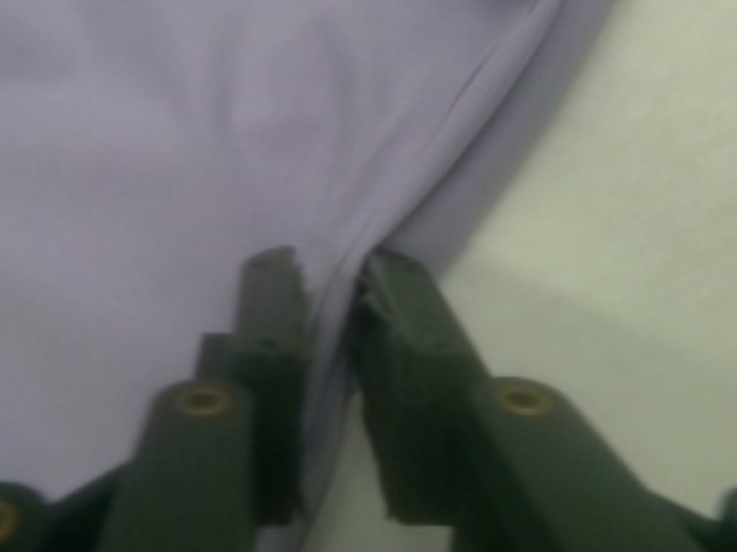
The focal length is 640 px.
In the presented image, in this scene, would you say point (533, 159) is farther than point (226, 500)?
Yes

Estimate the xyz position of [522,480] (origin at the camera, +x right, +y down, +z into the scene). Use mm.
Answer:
(13, 18, 60)

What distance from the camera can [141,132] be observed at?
11.4 cm

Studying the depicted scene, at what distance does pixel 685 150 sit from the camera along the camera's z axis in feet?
0.41

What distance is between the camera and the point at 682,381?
114 mm

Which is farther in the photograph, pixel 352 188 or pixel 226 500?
pixel 352 188

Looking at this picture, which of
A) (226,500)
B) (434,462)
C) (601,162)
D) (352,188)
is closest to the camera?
(226,500)

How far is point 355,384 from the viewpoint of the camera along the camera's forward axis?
0.10 metres

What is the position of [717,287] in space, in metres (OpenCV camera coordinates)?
(0.058, 0.002, 0.117)

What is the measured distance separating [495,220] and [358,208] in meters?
0.02

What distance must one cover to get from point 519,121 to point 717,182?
4.4 cm

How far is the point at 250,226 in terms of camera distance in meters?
0.10

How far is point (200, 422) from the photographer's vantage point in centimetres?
6.3

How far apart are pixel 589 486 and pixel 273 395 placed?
0.03 m

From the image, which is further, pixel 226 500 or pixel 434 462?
pixel 434 462

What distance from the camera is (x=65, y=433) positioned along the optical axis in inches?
4.11

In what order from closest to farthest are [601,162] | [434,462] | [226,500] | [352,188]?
[226,500] < [434,462] < [352,188] < [601,162]

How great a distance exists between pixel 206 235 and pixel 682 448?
3.35 inches

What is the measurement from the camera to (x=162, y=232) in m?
0.11

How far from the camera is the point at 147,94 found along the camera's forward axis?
0.383 ft

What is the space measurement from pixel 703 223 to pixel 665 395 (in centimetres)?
3.1

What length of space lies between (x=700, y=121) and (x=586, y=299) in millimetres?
40

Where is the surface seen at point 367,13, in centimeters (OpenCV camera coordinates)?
(0.0, -4.5, 10.8)
